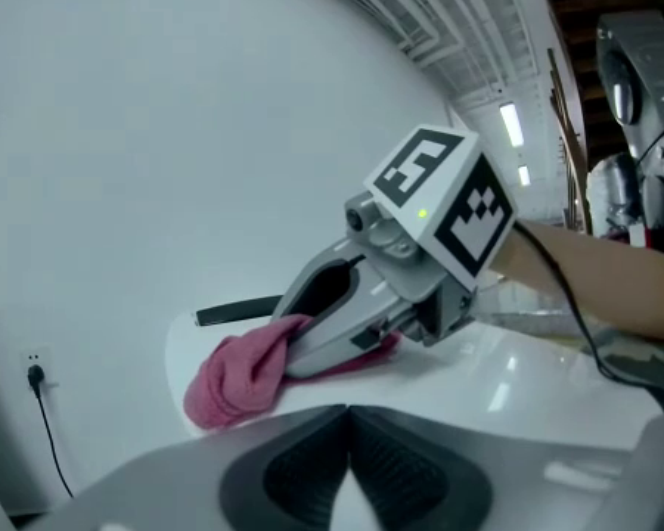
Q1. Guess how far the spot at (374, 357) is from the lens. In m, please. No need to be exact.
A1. Around 0.18 m.

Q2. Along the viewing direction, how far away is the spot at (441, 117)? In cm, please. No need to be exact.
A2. The camera is 189 cm from the spot at (441, 117).

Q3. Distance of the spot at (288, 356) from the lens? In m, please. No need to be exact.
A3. Depth: 0.14 m.

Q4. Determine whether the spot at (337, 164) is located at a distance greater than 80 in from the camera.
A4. no

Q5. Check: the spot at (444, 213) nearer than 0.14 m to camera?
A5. yes

